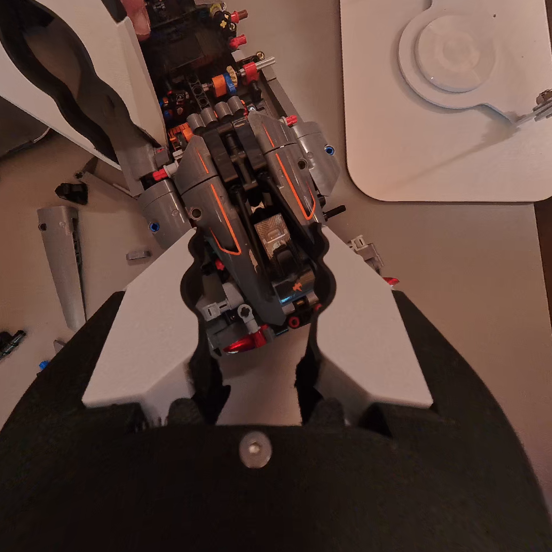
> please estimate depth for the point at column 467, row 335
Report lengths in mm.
214 millimeters
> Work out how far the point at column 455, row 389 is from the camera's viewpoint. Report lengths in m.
0.068 meters
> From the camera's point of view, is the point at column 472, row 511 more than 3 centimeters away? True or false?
true
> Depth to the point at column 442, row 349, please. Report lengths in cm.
7.8 centimeters
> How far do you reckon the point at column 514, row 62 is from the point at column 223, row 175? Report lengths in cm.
25.8 centimeters
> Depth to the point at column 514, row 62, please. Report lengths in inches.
8.7 inches
